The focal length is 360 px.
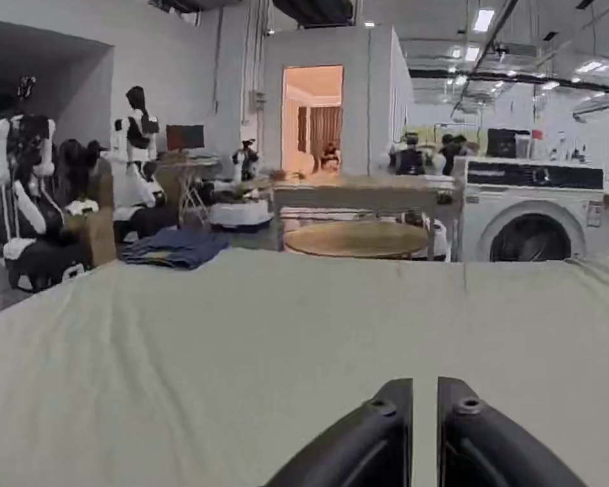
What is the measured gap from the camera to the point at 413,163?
259.7 cm

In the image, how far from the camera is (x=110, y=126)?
4332 mm

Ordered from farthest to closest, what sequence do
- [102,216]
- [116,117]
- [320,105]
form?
[320,105] → [116,117] → [102,216]

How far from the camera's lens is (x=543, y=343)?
1.551 ft

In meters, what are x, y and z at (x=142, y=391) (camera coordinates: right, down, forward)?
(-0.229, 0.194, 0.450)

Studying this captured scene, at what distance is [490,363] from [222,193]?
12.603 feet

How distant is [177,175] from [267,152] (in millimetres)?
2452

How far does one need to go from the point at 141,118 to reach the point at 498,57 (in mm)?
7506

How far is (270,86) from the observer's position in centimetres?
632.2

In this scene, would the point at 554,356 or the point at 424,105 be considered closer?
the point at 554,356

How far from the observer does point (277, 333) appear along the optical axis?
61.1 centimetres

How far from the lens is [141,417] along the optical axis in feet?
1.31

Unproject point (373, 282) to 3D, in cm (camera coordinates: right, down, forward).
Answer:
(15.7, 9.1, 82.7)

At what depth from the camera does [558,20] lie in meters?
6.19

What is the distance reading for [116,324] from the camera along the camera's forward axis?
63.1cm

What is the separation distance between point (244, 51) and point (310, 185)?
5.15 meters

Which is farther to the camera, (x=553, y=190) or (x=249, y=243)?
(x=249, y=243)

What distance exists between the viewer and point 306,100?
23.039ft

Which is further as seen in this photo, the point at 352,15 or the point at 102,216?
the point at 352,15

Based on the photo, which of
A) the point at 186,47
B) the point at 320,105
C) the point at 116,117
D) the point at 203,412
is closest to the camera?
the point at 203,412

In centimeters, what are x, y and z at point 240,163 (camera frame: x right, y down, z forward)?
(-67.6, -80.2, 371.2)

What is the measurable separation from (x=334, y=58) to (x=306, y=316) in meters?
6.19

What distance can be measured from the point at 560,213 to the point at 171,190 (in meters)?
4.37
